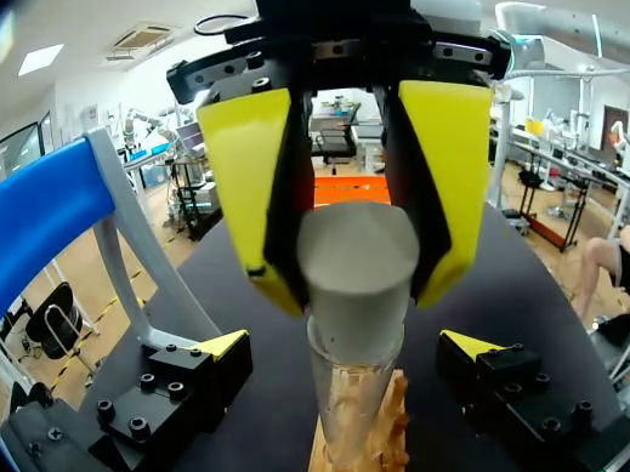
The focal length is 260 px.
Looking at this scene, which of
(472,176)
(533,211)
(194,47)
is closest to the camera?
(472,176)

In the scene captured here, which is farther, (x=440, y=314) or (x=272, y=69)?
(x=440, y=314)

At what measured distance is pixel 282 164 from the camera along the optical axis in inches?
2.79

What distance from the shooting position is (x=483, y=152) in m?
0.063

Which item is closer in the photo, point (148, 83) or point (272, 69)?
point (272, 69)

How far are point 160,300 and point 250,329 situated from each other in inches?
7.39

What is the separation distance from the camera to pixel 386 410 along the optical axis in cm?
18.6

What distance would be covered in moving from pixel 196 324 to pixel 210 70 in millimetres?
215

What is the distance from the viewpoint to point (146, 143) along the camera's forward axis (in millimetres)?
2714

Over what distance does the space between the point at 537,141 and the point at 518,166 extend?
80.0cm

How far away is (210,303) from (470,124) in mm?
386

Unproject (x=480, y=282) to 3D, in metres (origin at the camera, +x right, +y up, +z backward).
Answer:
(0.254, -0.072, -0.337)

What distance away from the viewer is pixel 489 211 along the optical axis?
0.537 m

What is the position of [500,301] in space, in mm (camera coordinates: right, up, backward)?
(267, -96, -295)

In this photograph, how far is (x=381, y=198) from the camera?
522mm

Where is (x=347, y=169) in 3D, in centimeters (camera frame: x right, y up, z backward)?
(41.4, 86.6, -324.5)

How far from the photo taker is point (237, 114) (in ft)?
0.238

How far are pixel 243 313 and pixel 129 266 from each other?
2205 millimetres

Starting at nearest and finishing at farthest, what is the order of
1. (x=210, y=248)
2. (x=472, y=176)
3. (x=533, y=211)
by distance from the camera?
(x=472, y=176) < (x=210, y=248) < (x=533, y=211)

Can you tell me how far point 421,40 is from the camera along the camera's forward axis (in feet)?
0.246

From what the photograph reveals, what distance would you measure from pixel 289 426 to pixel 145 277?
79.99 inches

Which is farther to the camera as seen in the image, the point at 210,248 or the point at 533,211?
the point at 533,211

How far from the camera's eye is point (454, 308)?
0.302 meters
